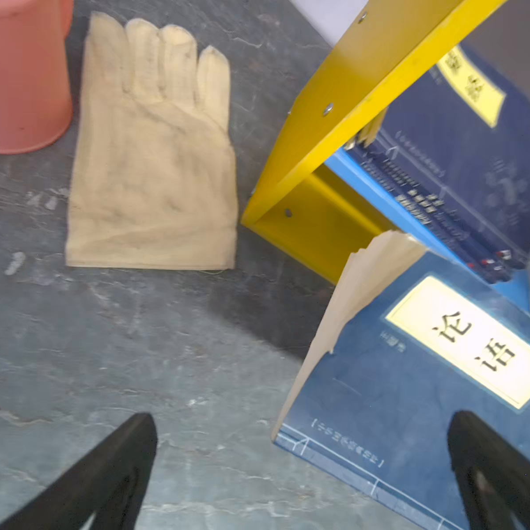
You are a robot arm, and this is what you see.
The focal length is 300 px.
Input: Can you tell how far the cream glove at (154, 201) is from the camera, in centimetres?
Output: 26.7 cm
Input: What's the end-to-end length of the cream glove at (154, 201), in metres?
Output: 0.238 m
